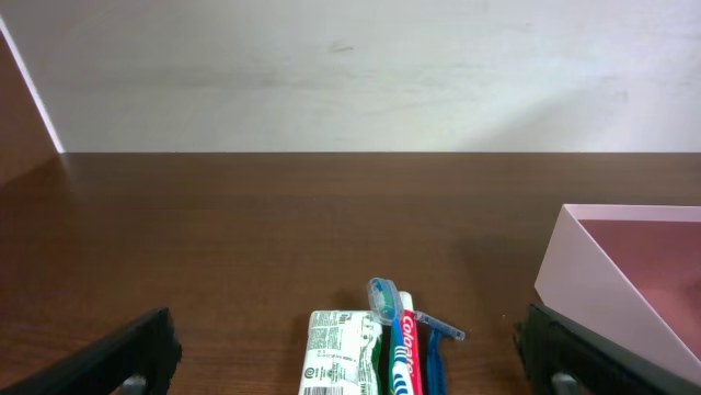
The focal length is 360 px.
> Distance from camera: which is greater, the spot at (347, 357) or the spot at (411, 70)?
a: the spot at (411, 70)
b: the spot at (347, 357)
a
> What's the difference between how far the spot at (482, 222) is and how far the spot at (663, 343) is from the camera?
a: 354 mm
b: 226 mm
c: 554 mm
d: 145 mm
b
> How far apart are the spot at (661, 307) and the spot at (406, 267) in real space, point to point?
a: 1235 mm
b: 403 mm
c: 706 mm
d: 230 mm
d
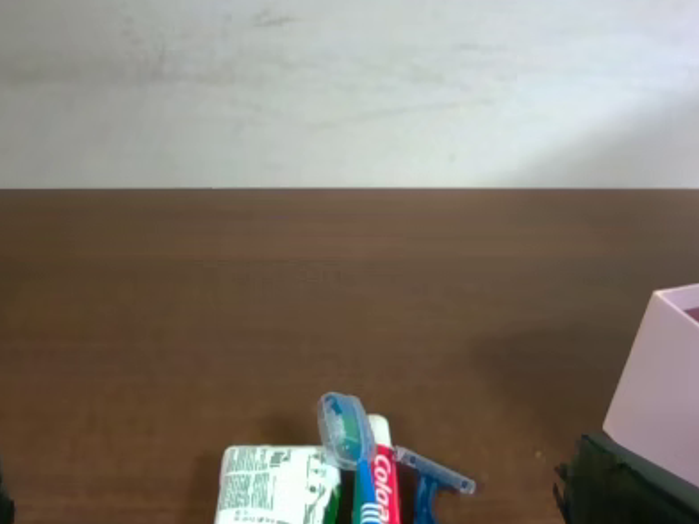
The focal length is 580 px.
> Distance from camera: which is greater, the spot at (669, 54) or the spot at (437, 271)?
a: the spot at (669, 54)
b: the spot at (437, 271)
a
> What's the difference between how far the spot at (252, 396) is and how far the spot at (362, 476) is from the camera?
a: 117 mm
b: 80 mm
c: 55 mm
b
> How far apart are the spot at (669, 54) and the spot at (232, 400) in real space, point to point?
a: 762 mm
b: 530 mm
b
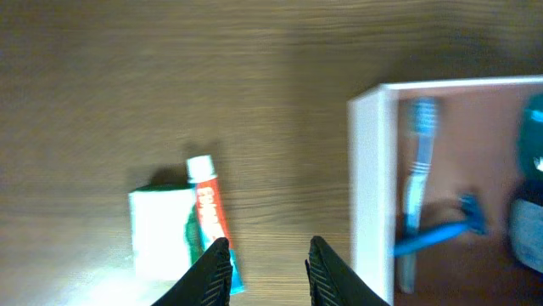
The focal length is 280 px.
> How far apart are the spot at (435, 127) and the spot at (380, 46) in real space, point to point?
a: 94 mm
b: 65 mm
a
